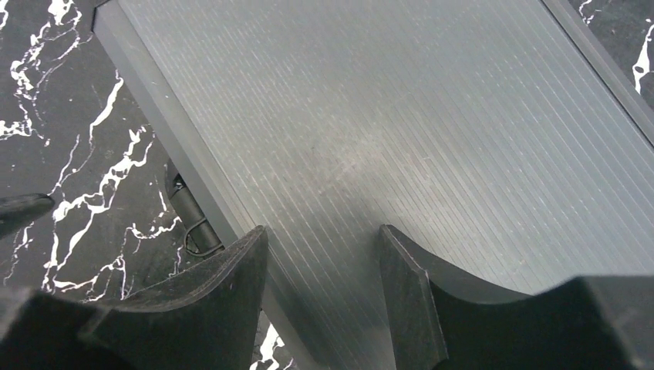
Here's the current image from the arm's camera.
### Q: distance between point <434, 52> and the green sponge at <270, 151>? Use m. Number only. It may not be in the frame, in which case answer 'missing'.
missing

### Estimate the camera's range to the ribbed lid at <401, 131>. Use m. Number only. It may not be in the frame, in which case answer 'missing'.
0.155

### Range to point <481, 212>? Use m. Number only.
0.150

